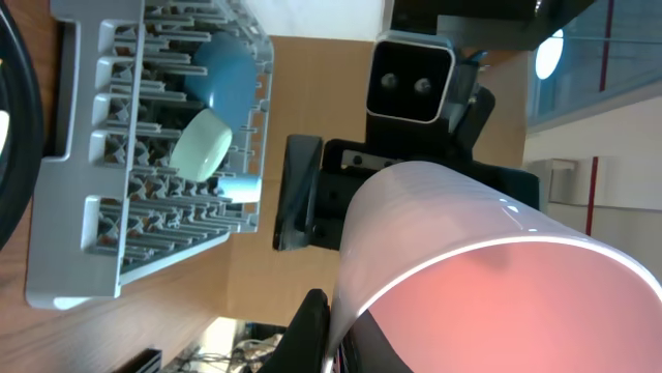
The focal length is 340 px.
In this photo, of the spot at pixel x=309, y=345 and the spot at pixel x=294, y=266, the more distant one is the spot at pixel x=294, y=266.
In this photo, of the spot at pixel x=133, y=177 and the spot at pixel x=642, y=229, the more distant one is the spot at pixel x=642, y=229.
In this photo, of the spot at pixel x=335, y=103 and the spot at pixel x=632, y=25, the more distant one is the spot at pixel x=632, y=25.
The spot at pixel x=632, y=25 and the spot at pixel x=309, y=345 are 3.560 m apart.
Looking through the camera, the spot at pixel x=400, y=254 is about 0.071 m away.
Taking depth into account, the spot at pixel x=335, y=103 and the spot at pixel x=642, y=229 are 2.849 m apart.
